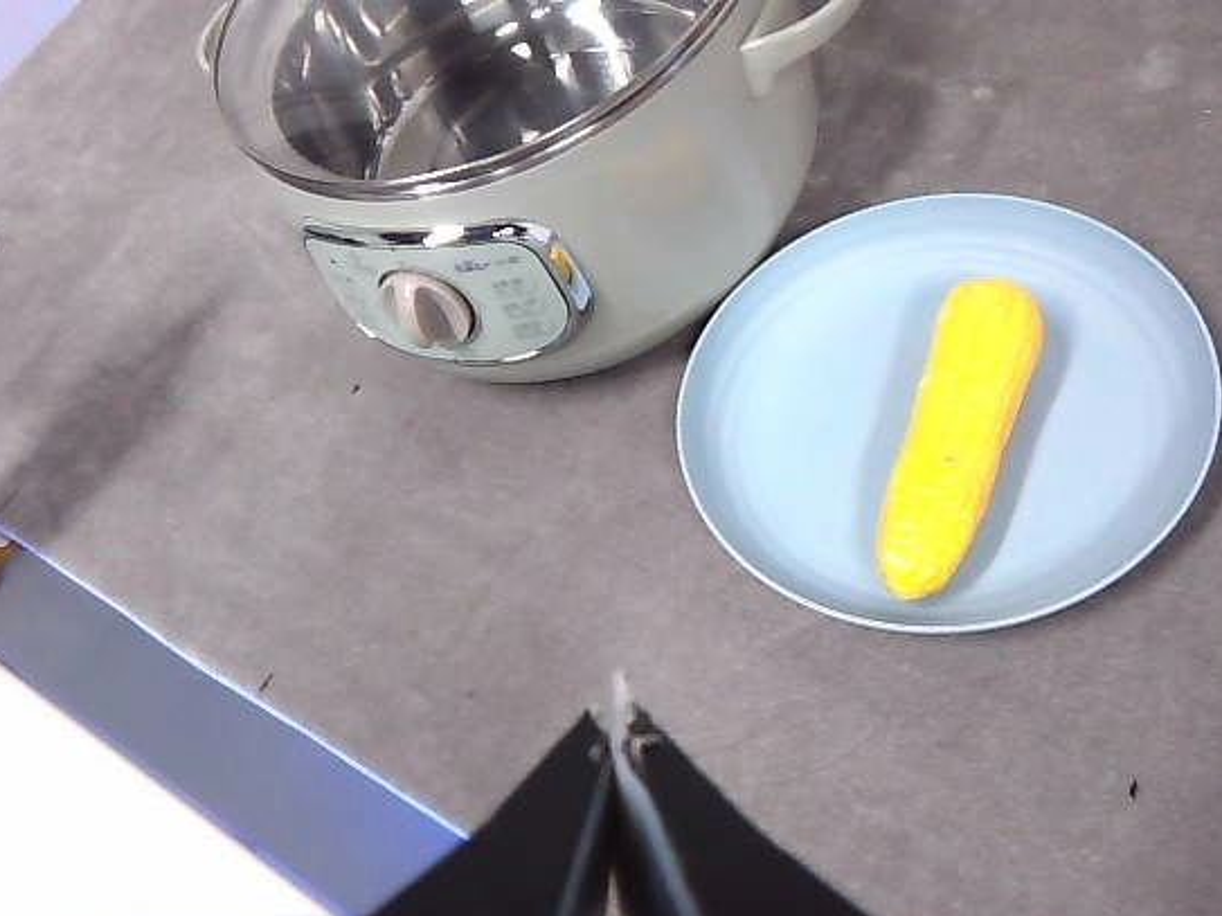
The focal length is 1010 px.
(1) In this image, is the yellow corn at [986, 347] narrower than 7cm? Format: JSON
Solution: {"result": true}
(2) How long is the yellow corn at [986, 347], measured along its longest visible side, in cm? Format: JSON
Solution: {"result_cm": 12.8}
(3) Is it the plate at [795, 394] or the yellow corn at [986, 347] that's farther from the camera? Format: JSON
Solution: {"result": "plate"}
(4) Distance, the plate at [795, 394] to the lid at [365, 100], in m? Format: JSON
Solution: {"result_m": 0.251}
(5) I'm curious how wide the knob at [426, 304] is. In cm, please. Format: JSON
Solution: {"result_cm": 3.9}
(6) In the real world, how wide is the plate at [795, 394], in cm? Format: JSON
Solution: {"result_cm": 20.0}
